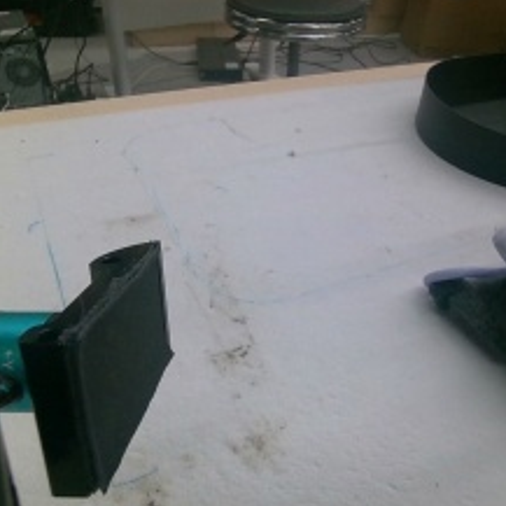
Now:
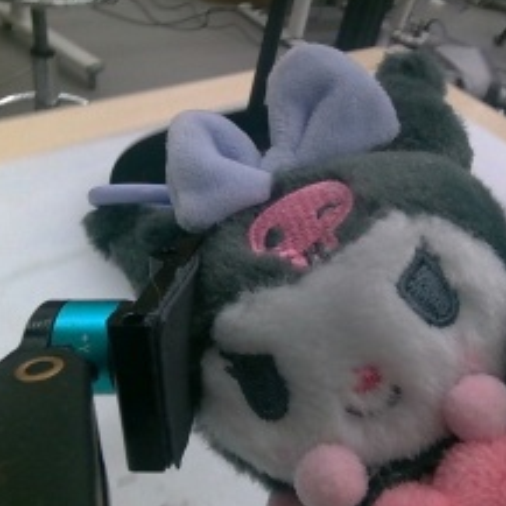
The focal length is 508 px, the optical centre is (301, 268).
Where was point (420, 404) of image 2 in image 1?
out of view
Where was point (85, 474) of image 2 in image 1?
on the gripper
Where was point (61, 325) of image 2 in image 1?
on the gripper
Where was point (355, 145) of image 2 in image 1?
out of view
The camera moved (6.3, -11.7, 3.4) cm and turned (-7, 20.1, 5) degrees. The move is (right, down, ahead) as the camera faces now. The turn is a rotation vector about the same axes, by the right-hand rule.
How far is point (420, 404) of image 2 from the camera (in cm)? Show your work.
In image 1: out of view, so can't triangulate
Depth by eye ≈ 8.1 cm
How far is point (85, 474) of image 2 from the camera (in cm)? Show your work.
In image 1: it moves with the camera, so can't triangulate
Depth by eye ≈ 5.4 cm
